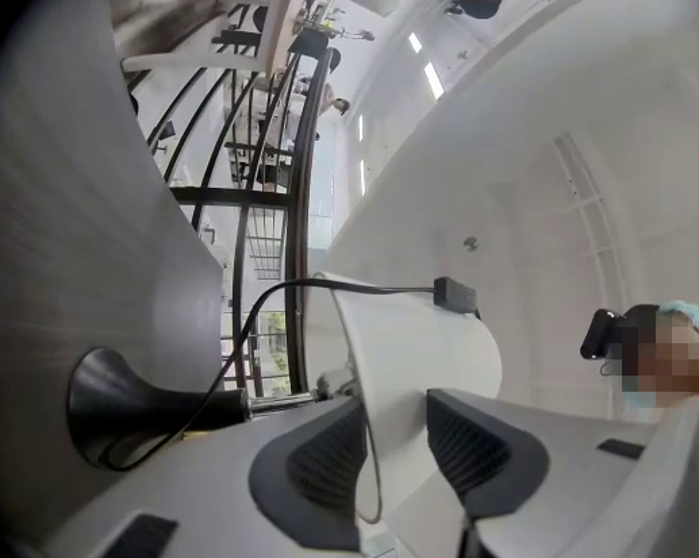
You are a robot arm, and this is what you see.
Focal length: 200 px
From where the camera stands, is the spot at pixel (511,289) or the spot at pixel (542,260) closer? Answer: spot at pixel (542,260)
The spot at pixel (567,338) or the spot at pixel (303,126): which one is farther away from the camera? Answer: spot at pixel (567,338)
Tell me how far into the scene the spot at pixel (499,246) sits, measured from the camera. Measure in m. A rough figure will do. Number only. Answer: 2.3
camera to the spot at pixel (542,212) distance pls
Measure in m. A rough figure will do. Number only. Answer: 1.7
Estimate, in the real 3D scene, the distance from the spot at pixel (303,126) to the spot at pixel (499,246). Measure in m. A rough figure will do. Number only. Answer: 2.7
